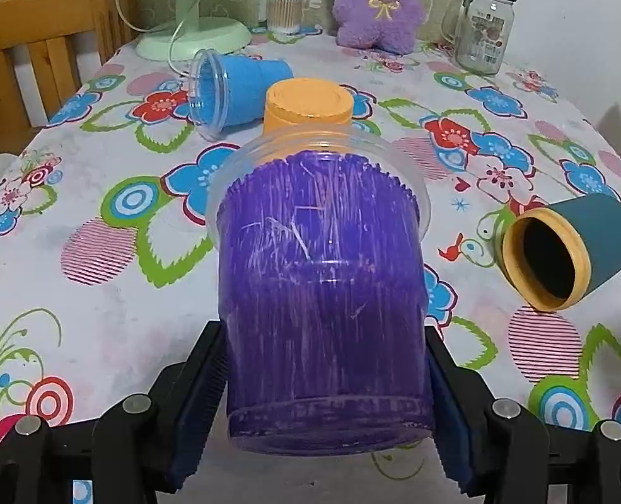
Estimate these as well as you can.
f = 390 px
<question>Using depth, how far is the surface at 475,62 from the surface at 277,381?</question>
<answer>56.3 cm</answer>
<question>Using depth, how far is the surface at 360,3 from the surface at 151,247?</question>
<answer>45.0 cm</answer>
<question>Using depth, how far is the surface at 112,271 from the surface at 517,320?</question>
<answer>25.2 cm</answer>
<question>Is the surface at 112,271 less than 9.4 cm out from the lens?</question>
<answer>No</answer>
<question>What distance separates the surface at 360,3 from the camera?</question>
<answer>46.3 cm</answer>
